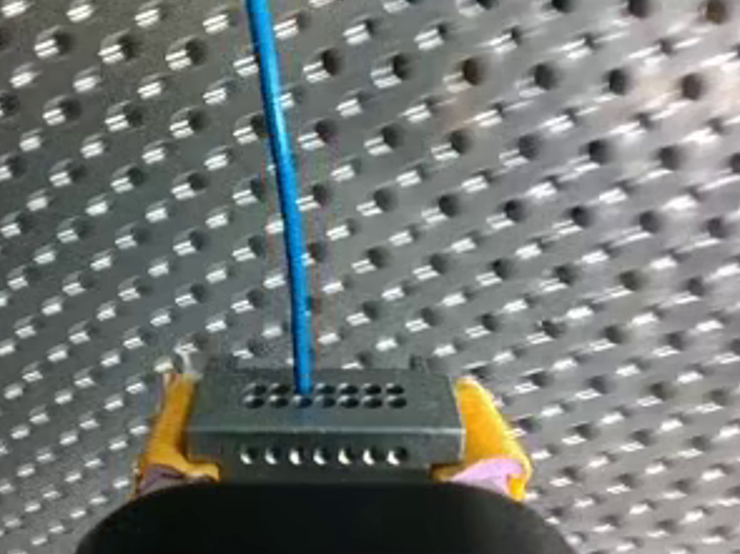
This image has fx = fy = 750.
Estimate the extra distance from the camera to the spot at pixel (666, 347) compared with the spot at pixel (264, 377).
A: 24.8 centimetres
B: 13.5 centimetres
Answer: B
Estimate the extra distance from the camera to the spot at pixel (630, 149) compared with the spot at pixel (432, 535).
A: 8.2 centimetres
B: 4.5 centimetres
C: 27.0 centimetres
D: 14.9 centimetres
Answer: D
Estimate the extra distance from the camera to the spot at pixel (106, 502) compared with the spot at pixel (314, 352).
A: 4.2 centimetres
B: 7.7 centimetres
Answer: A
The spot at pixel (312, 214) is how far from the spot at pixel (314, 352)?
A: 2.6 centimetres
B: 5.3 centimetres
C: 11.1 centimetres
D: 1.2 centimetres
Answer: B
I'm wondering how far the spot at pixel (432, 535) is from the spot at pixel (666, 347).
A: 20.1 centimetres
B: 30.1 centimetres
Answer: A
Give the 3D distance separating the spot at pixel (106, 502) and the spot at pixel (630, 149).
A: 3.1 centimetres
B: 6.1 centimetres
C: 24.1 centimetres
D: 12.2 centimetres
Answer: C
